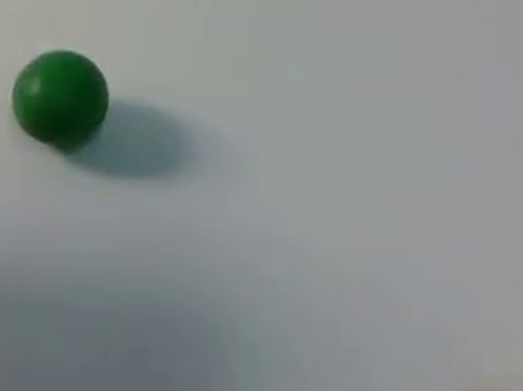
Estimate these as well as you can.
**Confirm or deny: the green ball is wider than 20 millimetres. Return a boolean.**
true

